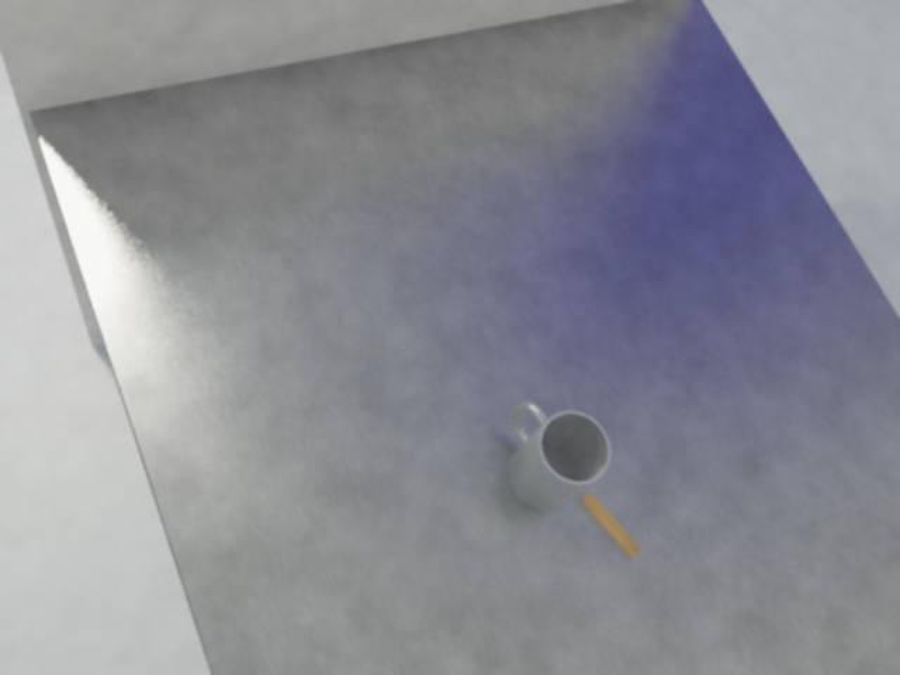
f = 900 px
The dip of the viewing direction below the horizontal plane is 63°.
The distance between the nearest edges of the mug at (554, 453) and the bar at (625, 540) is 0.014 metres.
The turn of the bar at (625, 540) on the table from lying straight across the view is 47°.
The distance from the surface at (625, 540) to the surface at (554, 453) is 0.126 metres.
